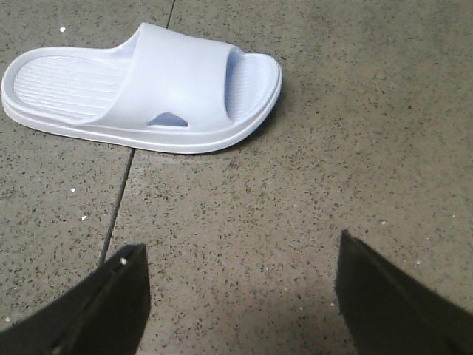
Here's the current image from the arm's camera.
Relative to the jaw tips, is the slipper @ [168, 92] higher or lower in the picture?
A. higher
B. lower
A.
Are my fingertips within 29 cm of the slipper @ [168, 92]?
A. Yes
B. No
A.
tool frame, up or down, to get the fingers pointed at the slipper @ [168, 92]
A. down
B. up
B.
